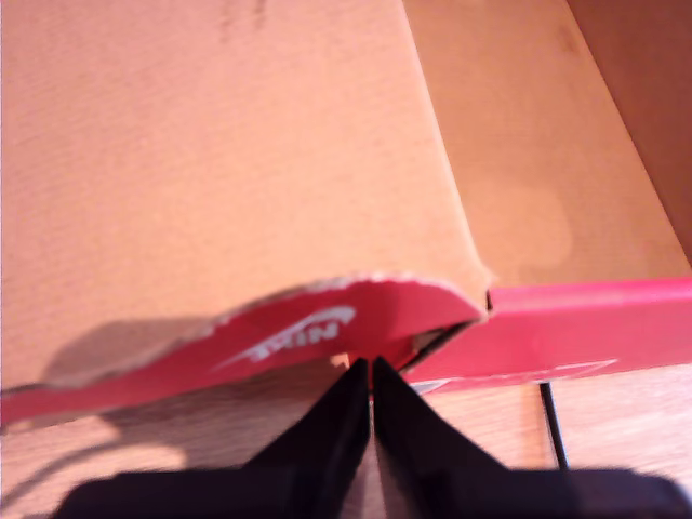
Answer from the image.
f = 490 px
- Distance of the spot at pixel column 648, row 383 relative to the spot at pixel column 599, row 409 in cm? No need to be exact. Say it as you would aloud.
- four centimetres
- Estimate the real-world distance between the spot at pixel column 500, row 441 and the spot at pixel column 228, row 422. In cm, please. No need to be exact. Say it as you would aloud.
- twelve centimetres
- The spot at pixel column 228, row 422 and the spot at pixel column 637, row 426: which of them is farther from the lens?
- the spot at pixel column 637, row 426
